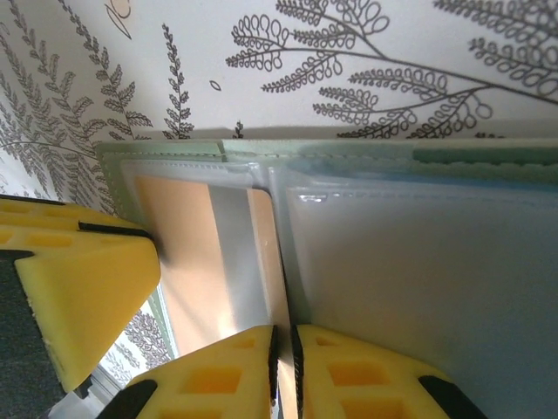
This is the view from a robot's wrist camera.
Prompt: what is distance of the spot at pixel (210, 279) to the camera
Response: The range from the camera to the spot at pixel (210, 279) is 104 millimetres.

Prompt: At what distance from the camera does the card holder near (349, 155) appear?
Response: Relative to the camera, the card holder near (349, 155) sits at a depth of 63 millimetres.

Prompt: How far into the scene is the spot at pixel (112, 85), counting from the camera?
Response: From the lens, the spot at pixel (112, 85) is about 98 millimetres away.

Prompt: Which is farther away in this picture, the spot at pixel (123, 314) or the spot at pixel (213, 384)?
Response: When the spot at pixel (123, 314) and the spot at pixel (213, 384) are compared by camera distance, the farther is the spot at pixel (123, 314).

